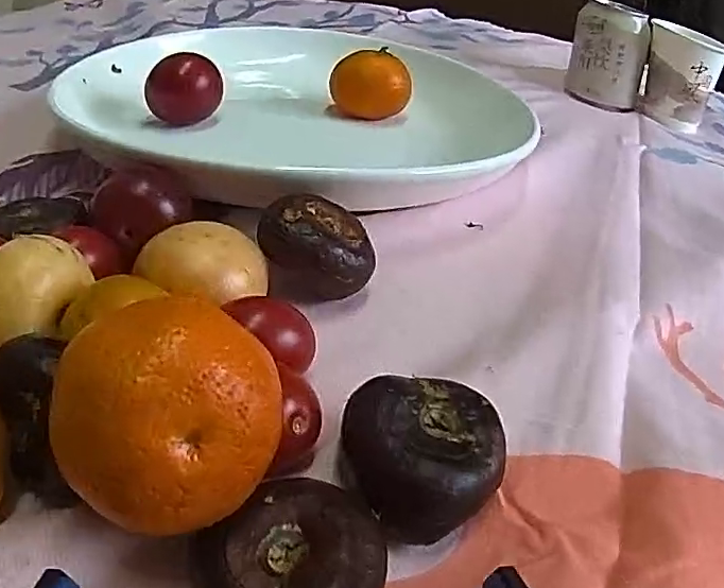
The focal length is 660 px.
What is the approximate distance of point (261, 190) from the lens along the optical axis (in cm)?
24.3

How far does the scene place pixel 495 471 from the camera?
154 millimetres

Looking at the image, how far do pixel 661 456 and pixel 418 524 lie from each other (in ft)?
0.29

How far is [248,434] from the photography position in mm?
118

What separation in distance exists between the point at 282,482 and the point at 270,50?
1.201 ft

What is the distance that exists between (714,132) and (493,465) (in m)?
0.50

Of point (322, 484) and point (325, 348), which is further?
point (325, 348)

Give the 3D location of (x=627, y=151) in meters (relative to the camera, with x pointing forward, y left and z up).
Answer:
(0.424, -0.185, 0.104)

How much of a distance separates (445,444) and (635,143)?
1.216ft

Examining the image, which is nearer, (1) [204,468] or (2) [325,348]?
(1) [204,468]

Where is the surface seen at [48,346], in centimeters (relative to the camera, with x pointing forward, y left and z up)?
(14.3, 7.4, -1.1)

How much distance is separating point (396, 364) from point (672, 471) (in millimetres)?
93

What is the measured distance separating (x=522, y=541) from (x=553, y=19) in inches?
49.65

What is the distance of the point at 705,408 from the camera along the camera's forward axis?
207mm

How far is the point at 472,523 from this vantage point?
15.4cm

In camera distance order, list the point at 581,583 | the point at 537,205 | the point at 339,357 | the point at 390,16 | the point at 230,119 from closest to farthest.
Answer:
the point at 581,583, the point at 339,357, the point at 537,205, the point at 230,119, the point at 390,16

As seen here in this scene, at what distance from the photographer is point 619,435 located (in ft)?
0.62

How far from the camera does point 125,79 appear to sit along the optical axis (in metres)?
0.37

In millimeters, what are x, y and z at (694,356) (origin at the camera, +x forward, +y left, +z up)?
(235, -132, -19)

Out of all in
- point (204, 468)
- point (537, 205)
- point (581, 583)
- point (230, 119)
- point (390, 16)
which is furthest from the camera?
point (390, 16)

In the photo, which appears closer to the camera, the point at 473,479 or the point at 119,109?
the point at 473,479

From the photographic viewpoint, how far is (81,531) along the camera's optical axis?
0.444 ft

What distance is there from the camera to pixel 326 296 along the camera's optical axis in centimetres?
22.6
